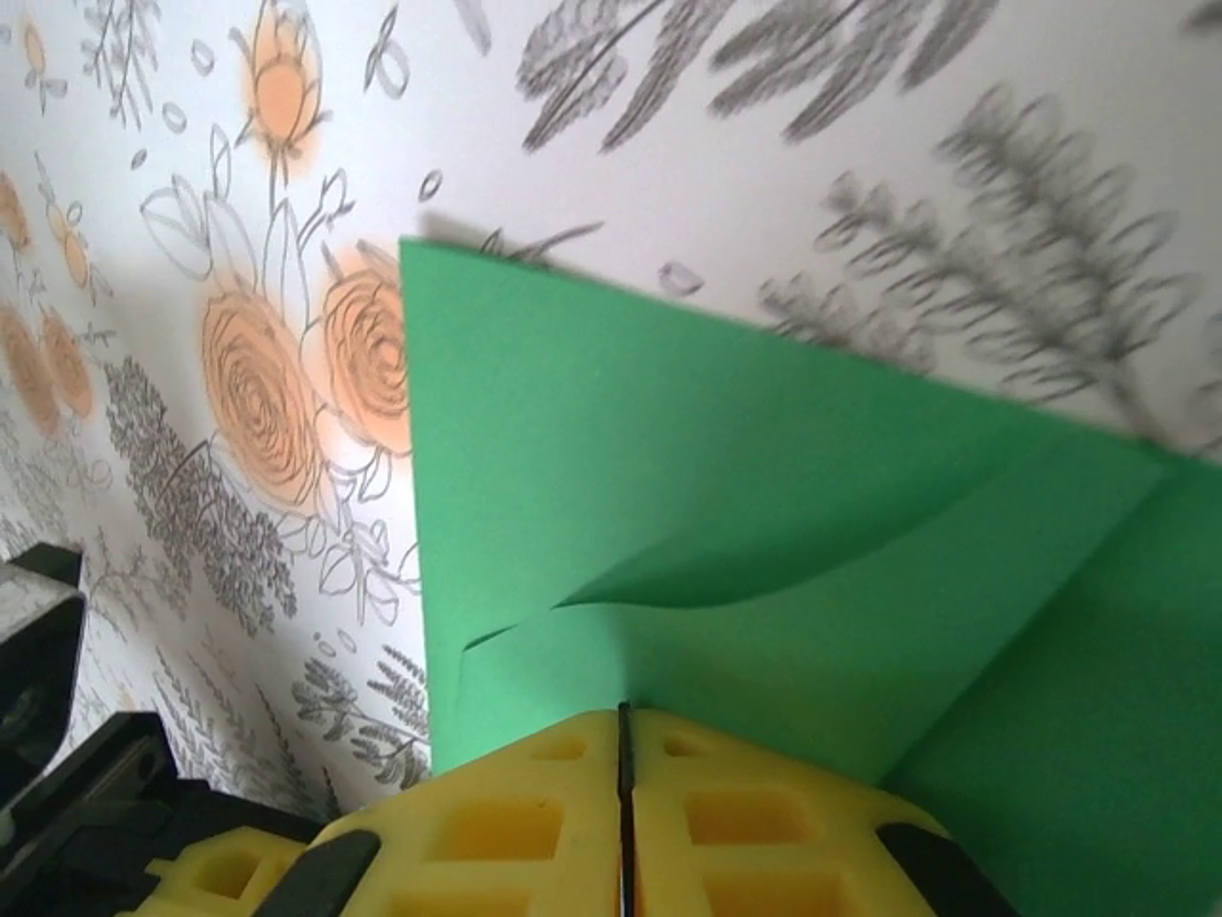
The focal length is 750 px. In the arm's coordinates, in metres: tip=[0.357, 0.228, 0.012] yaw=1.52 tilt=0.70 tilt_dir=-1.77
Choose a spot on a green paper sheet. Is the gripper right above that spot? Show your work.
Green paper sheet: pixel (690, 514)
Where the gripper would land: (632, 737)
Offset right in the picture ≈ 0.009 m
Offset up in the picture ≈ 0.034 m
Picture right, in the arm's axes = (cos(yaw), sin(yaw)) = (cos(1.52), sin(1.52)) = (0.051, 0.999)
Picture up, in the arm's axes = (-sin(yaw), cos(yaw)) = (-0.999, 0.051)
Move = offset right * picture right + offset up * picture up = 0.009 * (0.051, 0.999) + 0.034 * (-0.999, 0.051) = (-0.034, 0.011) m
New position = tip + move = (0.357, 0.228) + (-0.034, 0.011) = (0.323, 0.239) m
Length of the move = sqrt((-0.034)^2 + 0.011^2) = 0.036 m
Lined up (within 0.02 m)? 0.036 >= 0.02, so no
